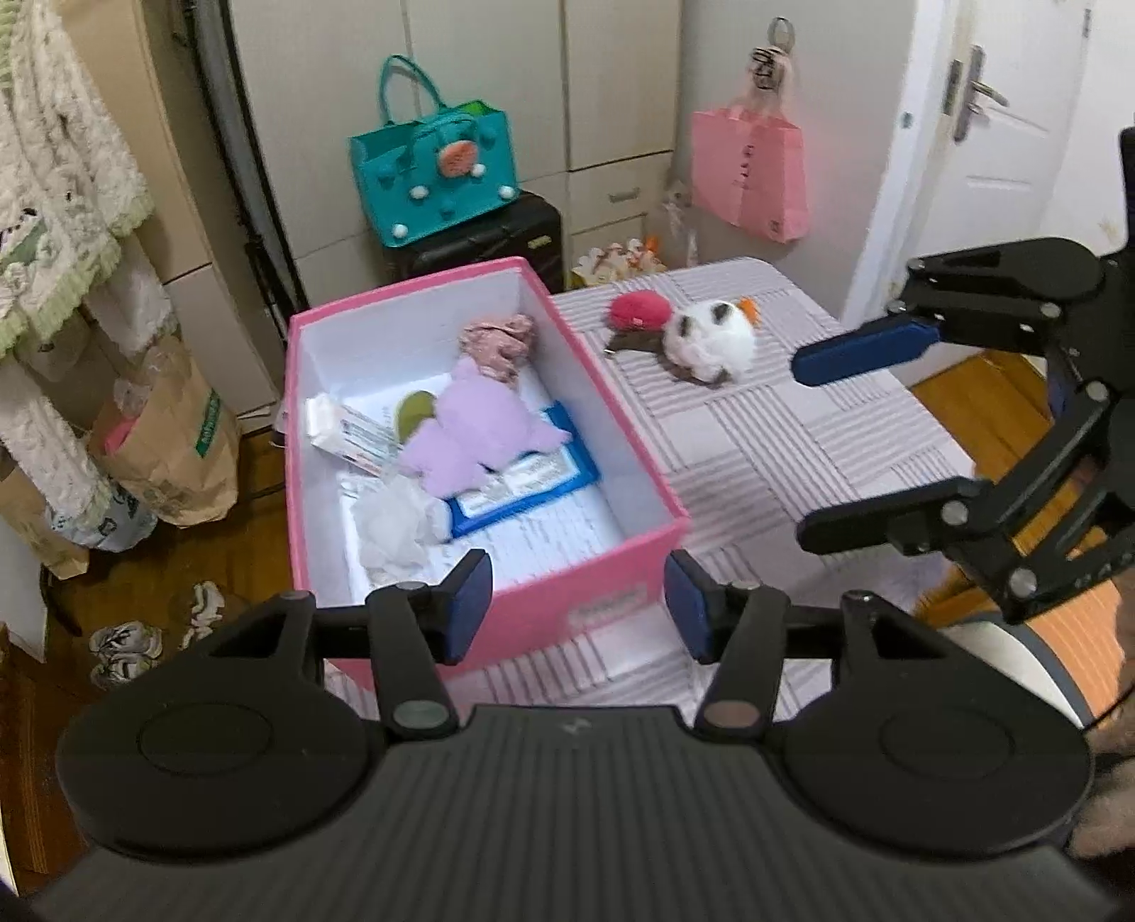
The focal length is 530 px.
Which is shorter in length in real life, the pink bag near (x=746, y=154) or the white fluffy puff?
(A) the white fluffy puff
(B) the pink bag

(A)

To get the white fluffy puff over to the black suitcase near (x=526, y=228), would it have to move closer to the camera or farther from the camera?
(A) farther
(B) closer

(A)

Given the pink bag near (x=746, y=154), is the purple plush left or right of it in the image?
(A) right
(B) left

(B)

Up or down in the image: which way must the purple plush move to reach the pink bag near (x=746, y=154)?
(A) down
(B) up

(B)

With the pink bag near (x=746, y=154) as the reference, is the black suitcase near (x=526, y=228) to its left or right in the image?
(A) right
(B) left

(B)

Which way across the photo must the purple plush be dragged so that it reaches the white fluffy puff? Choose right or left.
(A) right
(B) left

(A)

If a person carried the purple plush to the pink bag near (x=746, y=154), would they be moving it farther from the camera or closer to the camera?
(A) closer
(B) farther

(B)

